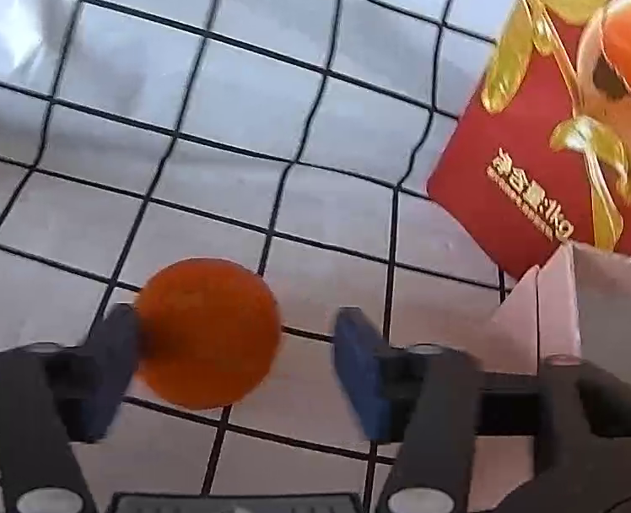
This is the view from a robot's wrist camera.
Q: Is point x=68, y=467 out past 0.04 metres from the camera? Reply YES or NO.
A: YES
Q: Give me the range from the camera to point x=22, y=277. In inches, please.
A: About 7.7 inches.
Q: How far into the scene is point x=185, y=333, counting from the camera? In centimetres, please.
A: Close to 16.3 centimetres.
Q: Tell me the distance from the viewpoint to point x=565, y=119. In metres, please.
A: Somewhere near 0.202 metres.
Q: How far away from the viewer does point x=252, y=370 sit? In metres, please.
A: 0.167 metres from the camera.
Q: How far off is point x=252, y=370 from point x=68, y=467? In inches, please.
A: Best guess: 4.1 inches.
